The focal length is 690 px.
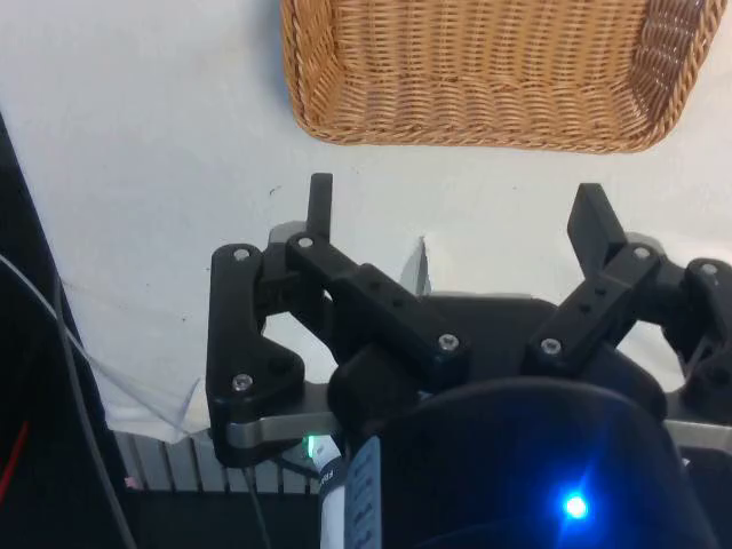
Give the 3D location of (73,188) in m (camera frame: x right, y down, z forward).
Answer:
(-0.274, -0.092, 0.653)

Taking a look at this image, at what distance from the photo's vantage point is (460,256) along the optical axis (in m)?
0.710

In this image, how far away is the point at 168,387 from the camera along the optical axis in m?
0.874

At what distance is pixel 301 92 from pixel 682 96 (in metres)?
0.284

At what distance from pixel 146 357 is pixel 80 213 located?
0.731 feet

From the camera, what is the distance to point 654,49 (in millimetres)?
536

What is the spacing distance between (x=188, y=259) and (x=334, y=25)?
299 mm

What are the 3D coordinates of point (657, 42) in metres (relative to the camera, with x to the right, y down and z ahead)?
(0.219, -0.185, 0.533)

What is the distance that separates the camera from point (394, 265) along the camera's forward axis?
0.719 m

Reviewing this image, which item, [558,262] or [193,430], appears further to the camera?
[193,430]

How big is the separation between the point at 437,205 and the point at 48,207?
0.371 metres

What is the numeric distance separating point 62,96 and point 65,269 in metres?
0.209

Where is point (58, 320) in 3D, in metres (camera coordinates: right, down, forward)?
(-0.337, 0.037, 0.765)

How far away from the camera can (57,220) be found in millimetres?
681

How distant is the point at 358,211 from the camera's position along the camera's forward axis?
669 millimetres

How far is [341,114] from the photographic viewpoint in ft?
1.808

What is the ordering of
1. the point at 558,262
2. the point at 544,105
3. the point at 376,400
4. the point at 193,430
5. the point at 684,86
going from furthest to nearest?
1. the point at 193,430
2. the point at 558,262
3. the point at 544,105
4. the point at 684,86
5. the point at 376,400

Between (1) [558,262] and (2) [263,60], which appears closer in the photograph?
(2) [263,60]

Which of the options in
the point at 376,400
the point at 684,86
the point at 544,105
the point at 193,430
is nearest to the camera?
the point at 376,400

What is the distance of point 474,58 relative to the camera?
0.552 metres

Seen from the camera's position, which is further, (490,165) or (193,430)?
(193,430)

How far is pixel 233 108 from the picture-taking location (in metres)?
0.593

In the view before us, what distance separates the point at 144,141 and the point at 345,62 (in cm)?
19.7
